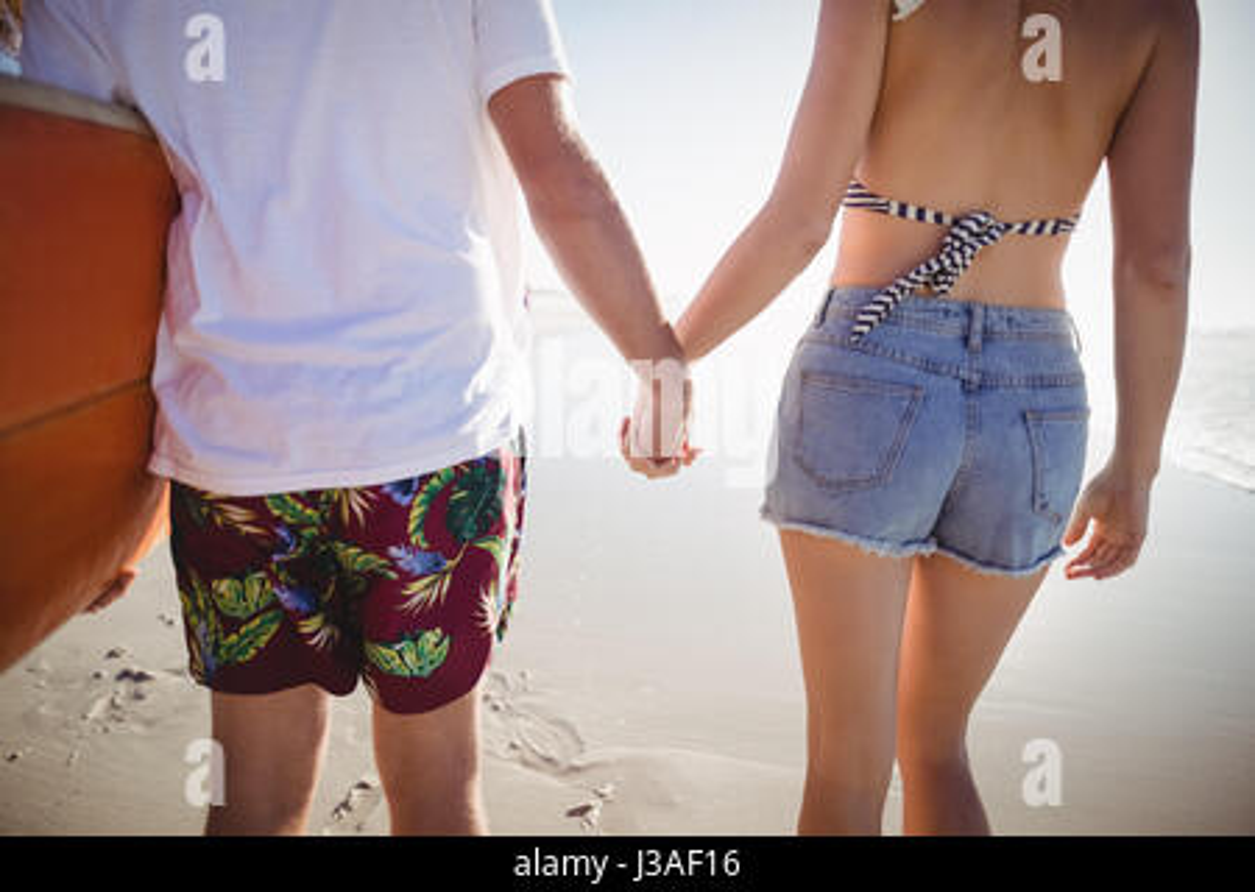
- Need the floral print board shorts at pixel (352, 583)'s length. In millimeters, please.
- 390 mm.
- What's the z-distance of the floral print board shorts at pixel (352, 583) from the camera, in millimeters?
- 981 mm.
